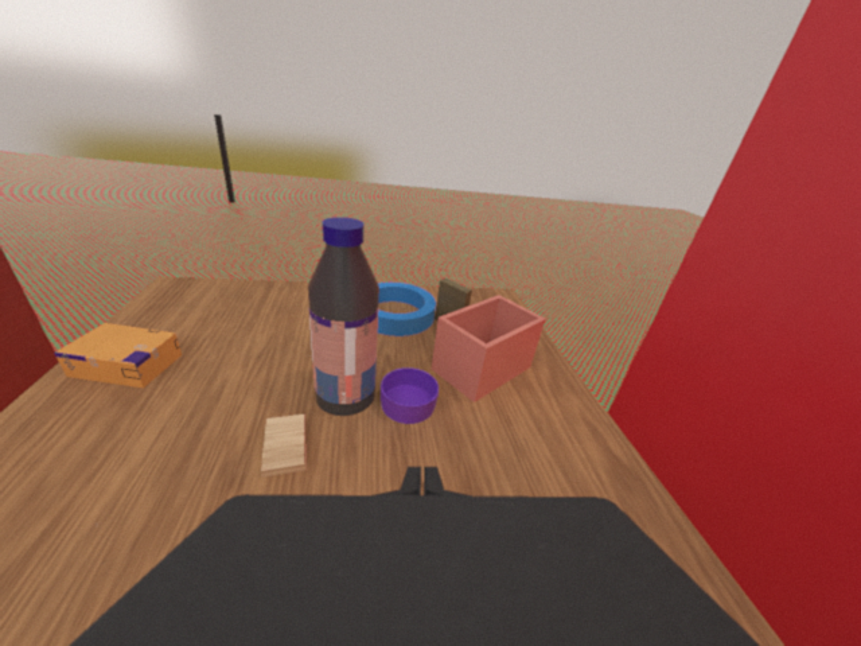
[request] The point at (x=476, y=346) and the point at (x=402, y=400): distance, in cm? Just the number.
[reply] 8.8
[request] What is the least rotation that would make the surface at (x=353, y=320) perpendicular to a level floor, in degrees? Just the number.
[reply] 0
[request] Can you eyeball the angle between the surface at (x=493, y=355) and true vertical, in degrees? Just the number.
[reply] 0
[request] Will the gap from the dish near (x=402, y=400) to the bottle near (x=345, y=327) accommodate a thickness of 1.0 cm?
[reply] No.
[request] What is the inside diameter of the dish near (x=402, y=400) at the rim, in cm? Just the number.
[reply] 5.1
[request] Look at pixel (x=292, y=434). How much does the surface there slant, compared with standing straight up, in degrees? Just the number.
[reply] 90
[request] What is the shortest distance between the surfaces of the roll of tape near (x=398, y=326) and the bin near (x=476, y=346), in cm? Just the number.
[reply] 6.3
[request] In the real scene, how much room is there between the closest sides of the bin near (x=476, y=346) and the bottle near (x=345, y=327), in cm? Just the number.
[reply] 7.0
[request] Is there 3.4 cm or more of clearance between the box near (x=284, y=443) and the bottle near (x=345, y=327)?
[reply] No.
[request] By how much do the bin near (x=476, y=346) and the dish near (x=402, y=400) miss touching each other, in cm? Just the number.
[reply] 2.8
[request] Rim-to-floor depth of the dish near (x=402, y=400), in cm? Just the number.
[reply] 2.0
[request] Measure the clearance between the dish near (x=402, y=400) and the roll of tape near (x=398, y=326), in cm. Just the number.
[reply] 9.1
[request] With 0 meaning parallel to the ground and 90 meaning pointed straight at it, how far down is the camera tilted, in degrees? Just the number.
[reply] 31
